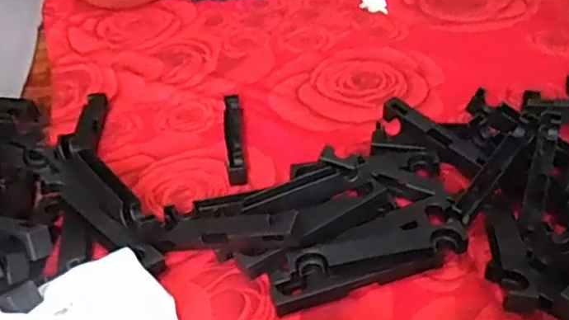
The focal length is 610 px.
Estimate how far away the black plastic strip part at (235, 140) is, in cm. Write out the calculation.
Endpoints: (231, 95), (239, 185)
Physical size: about 13.2 cm
Size in pixels = sqrt((239 - 231)^2 + (185 - 95)^2) = 90 px
Distance = focal length * physical size / size in pixels = 610 * 13.2 / 90 = 89.5 cm
